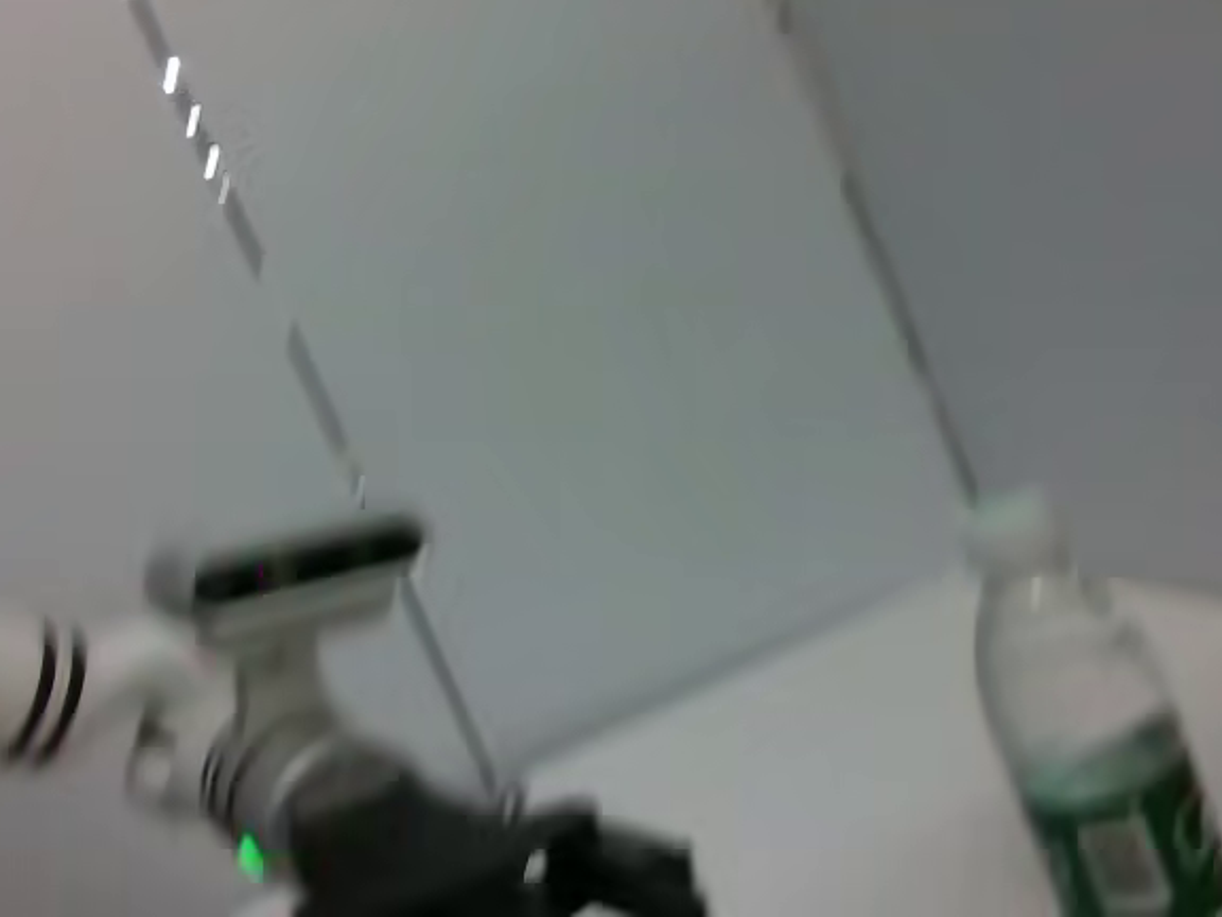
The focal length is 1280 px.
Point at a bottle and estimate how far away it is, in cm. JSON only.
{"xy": [1080, 750], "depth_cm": 41.4}
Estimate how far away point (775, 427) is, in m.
0.912
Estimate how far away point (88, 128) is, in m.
0.791
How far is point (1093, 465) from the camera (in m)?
0.787
